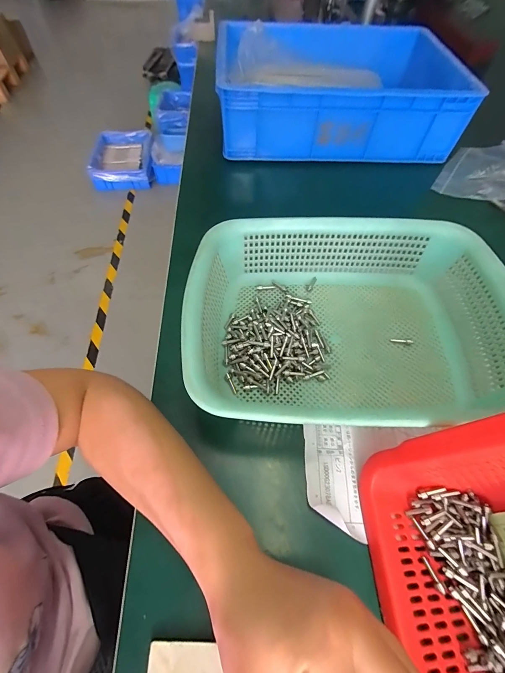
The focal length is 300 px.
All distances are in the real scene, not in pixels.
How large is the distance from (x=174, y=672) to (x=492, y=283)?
0.406 meters

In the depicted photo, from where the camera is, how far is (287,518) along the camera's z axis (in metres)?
0.255

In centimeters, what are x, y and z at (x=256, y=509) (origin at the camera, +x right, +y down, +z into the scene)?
(0.3, 14.5, 25.4)

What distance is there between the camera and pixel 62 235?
1473 mm

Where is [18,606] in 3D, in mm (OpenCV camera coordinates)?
(-148, 171, 192)

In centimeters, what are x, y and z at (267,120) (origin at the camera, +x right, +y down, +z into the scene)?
(2.4, -34.2, 47.9)

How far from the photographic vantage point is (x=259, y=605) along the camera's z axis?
0.519 feet

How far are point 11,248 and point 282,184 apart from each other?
1.394m

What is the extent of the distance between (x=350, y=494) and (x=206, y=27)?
1.083 metres

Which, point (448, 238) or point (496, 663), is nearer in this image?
point (496, 663)

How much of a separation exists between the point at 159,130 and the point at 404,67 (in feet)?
4.516

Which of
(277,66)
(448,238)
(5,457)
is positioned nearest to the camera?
(5,457)

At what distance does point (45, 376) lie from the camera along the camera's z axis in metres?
0.242

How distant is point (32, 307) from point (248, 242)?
1.364 metres

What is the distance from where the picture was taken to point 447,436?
20.3 cm

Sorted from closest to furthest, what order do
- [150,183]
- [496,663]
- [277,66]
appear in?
[496,663], [277,66], [150,183]

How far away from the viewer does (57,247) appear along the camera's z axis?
4.646 feet

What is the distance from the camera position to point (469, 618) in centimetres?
21.8

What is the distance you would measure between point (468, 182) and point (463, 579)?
0.549 meters

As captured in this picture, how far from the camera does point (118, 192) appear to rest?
158.2cm

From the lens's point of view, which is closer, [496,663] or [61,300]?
[496,663]

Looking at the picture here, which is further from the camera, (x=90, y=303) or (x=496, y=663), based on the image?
(x=90, y=303)

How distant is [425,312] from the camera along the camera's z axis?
0.352m
